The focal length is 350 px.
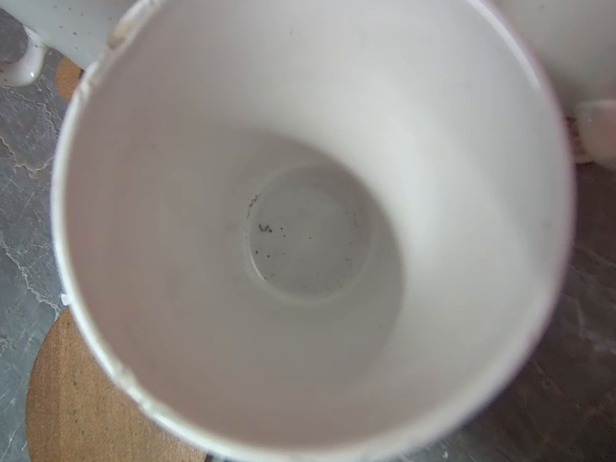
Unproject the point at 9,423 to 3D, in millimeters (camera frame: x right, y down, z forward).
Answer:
(-171, 102, 201)

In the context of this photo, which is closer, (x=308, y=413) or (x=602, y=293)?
(x=308, y=413)

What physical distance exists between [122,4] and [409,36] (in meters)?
0.15

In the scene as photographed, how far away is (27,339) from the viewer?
20.7 cm

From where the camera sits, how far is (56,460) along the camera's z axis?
0.18 metres

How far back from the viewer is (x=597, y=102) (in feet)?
0.48

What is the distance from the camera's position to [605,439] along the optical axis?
0.15 m

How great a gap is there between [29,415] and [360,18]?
0.24 meters

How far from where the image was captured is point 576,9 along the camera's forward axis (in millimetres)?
114

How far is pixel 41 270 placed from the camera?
0.699 ft

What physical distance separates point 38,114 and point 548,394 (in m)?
0.33

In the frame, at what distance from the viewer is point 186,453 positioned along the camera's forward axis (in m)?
0.17

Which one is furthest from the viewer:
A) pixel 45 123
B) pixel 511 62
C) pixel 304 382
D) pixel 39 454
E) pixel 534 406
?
pixel 45 123

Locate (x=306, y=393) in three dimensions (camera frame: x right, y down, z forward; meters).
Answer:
(-0.001, 0.030, 0.074)

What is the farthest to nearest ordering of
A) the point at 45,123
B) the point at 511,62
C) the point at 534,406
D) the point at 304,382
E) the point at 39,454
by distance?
the point at 45,123 → the point at 39,454 → the point at 534,406 → the point at 304,382 → the point at 511,62

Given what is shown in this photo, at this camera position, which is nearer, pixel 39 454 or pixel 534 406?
pixel 534 406

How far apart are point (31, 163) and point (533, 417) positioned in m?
0.31

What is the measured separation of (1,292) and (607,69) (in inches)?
12.82

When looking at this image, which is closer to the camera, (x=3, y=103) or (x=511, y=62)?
(x=511, y=62)

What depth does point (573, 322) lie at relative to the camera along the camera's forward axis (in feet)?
0.53

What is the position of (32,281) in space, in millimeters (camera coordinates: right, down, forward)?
(-171, 29, 213)

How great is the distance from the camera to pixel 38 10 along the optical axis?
0.454 ft

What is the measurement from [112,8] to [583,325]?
24.6cm
